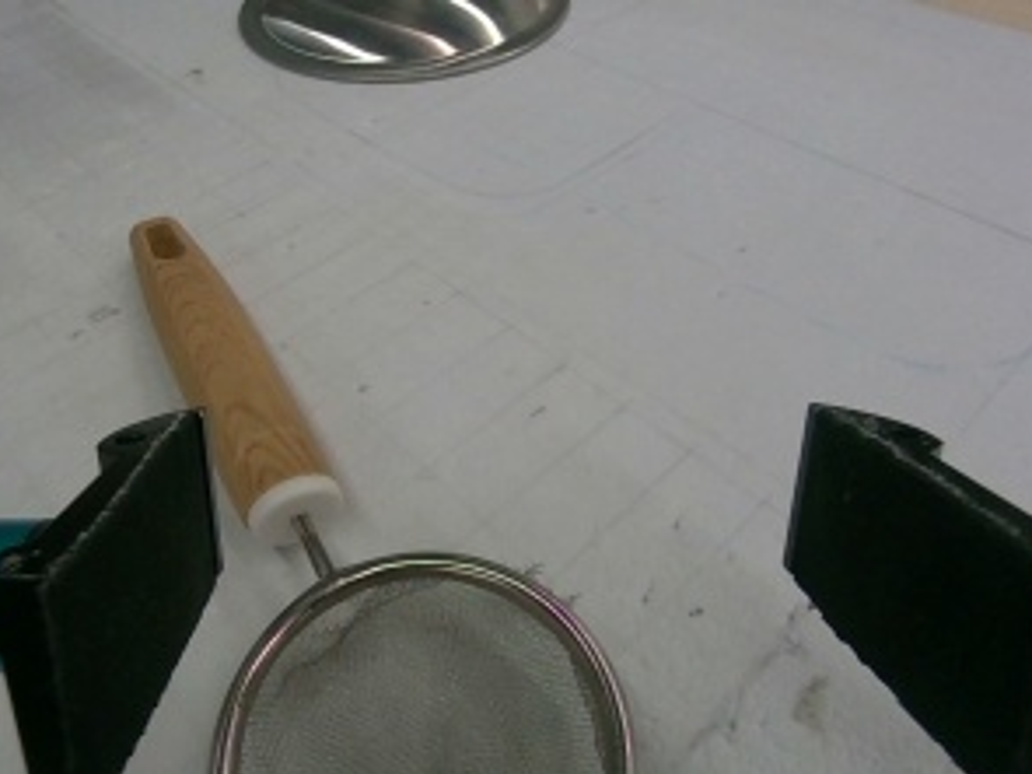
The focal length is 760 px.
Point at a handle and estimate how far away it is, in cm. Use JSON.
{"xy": [281, 485], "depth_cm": 15.2}
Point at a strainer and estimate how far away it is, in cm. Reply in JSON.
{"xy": [425, 723], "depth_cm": 14.0}
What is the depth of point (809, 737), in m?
0.135
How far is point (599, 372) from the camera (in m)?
0.194
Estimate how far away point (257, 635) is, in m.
0.153
